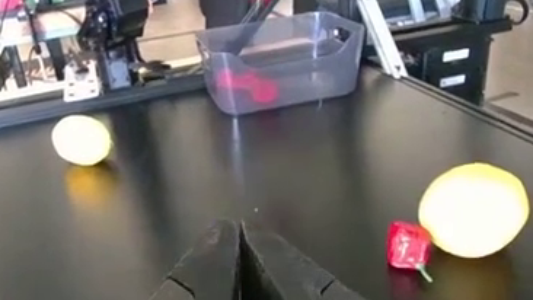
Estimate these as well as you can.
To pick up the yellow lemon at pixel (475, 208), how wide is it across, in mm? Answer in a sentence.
It's about 63mm across.
